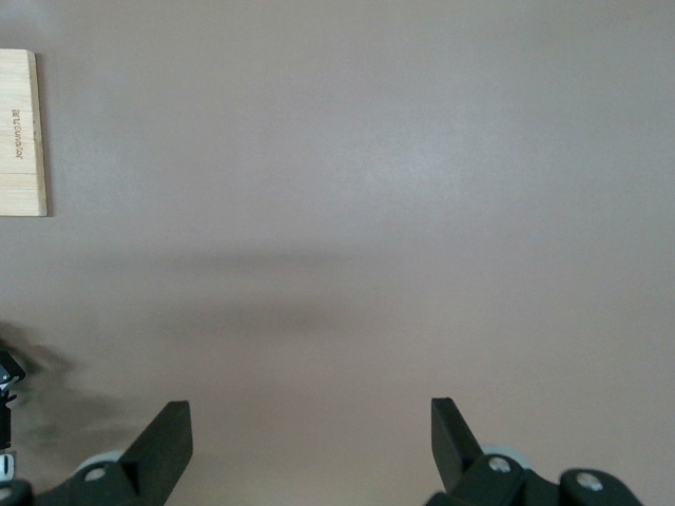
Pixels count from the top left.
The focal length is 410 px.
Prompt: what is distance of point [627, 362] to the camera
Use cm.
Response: 63.3 cm or so.

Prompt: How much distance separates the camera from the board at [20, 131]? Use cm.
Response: 58.7 cm from the camera.

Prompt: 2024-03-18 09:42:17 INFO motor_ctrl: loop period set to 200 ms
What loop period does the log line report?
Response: The log line reports a loop period of 200 ms.

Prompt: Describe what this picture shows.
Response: Two black gripper fingers reach in from the bottom over a mostly empty, plain surface, with part of a pale wooden board at the left edge and some dark hardware at the lower left.

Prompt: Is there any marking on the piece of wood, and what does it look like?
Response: Yes, it has a line of small dark lettering running vertically along it.

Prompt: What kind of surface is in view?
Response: It is a plain, smooth, greyish-beige surface with a soft sheen.

